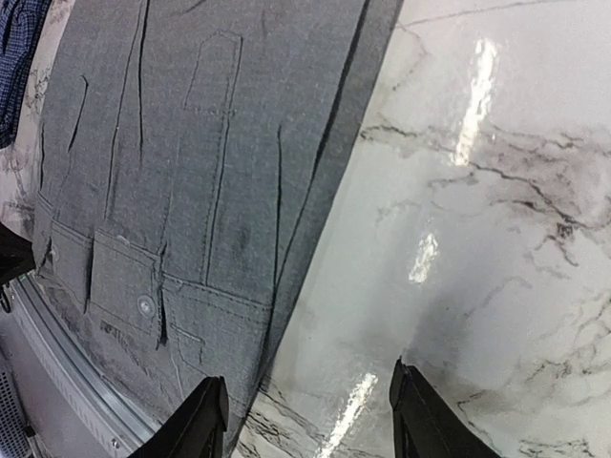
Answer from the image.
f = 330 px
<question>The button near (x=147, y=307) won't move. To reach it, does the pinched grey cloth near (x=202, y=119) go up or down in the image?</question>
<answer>down</answer>
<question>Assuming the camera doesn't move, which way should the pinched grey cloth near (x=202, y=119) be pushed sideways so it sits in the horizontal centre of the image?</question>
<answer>right</answer>
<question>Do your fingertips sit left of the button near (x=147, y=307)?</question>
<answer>no</answer>
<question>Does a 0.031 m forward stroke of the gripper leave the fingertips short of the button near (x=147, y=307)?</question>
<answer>yes</answer>
